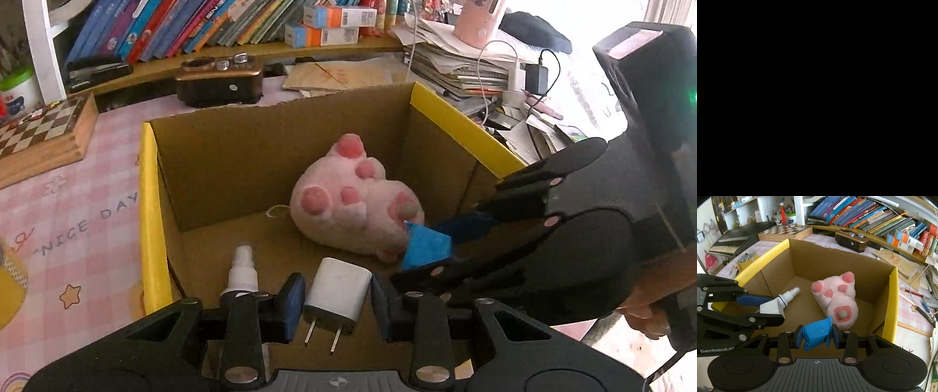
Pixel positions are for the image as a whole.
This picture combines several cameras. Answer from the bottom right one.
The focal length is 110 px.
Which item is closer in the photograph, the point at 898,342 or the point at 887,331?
the point at 887,331

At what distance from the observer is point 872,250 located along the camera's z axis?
41.3 centimetres

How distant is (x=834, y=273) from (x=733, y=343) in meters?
0.218

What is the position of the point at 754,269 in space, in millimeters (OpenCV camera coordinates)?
(-116, -56, 176)

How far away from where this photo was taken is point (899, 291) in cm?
27.1

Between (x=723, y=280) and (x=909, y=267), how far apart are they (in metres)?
0.575

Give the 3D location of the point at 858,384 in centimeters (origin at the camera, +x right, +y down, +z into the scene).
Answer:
(1.7, 3.6, 3.6)

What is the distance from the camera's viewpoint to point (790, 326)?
22.2cm

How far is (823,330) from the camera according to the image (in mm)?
123

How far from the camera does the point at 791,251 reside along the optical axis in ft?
0.805

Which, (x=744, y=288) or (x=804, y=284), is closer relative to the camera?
(x=744, y=288)

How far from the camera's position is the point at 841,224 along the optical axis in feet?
1.612

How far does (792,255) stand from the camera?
253 millimetres

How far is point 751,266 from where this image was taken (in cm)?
16.9

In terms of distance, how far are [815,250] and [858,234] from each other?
0.283m

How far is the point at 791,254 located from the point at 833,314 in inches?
6.93

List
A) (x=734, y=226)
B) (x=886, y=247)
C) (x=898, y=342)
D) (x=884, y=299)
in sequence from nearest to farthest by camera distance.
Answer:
(x=884, y=299) < (x=898, y=342) < (x=886, y=247) < (x=734, y=226)

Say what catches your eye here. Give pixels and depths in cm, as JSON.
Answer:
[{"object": "white spray bottle", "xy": [788, 295], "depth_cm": 24.0}, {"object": "blue packet", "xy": [817, 333], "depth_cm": 12.0}]
